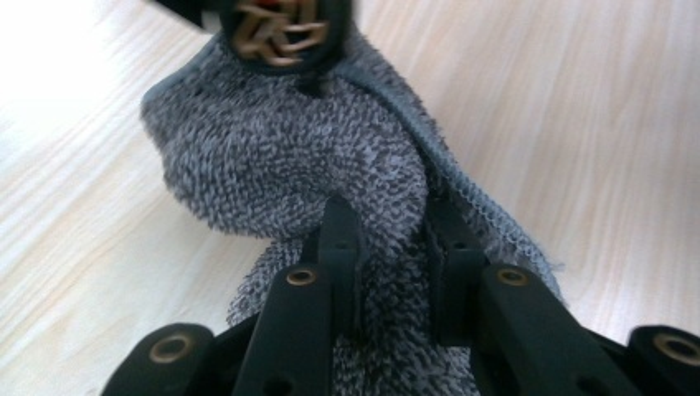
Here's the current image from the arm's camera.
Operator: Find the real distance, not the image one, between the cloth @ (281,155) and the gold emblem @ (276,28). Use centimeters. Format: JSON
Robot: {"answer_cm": 3.0}
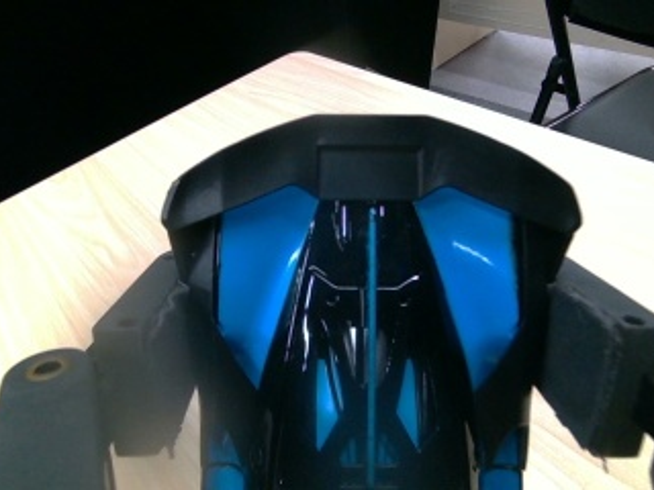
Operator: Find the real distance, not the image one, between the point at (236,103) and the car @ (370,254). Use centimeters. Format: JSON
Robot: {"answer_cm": 50.3}
